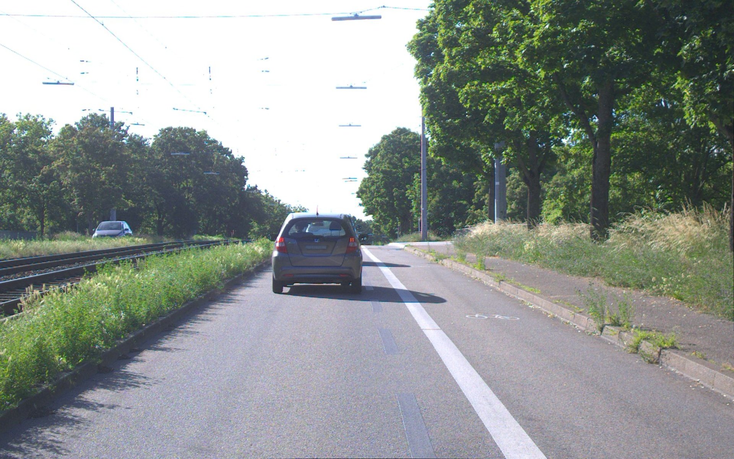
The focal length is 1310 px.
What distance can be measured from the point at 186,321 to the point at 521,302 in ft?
22.5

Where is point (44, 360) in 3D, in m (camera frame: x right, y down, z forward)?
(-2.47, 1.04, 10.11)

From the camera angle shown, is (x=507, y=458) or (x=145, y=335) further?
(x=145, y=335)

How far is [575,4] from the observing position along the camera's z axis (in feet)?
68.3

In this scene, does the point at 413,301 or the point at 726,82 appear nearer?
the point at 726,82

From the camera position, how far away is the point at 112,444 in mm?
8385

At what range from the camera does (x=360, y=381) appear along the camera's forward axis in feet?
37.8

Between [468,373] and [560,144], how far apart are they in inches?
1327

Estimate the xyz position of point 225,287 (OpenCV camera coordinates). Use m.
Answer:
(-2.47, 1.11, 23.33)

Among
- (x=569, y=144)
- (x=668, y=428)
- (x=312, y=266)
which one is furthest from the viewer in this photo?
(x=569, y=144)

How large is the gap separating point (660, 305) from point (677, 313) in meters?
1.52

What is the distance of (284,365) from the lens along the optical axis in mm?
12539

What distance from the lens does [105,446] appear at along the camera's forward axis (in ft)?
27.3

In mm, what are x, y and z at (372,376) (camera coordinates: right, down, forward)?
(76, 1357, 11783)

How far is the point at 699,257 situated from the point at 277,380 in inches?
470

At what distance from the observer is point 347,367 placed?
12.5m

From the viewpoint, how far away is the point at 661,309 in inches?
720

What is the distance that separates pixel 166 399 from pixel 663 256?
47.4ft

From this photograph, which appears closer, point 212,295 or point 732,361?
point 732,361

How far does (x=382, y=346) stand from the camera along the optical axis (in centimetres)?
1445

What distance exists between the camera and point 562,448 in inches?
332

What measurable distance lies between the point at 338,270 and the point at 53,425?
14.1m

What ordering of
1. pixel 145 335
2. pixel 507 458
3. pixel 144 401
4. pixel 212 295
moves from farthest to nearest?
pixel 212 295, pixel 145 335, pixel 144 401, pixel 507 458
